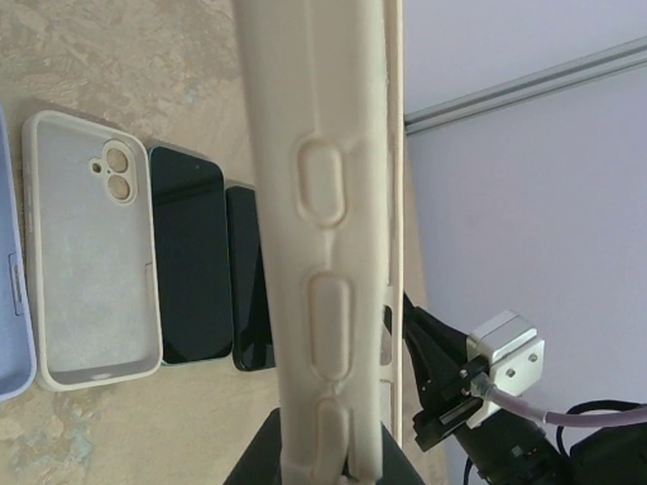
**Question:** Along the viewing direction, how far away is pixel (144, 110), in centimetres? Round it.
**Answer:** 34

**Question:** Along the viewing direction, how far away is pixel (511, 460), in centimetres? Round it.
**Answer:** 35

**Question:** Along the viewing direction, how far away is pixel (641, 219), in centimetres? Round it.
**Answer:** 70

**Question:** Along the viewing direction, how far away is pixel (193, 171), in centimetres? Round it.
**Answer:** 36

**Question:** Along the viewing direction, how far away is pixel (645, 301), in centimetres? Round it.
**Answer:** 68

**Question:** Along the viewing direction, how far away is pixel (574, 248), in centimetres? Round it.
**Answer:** 73

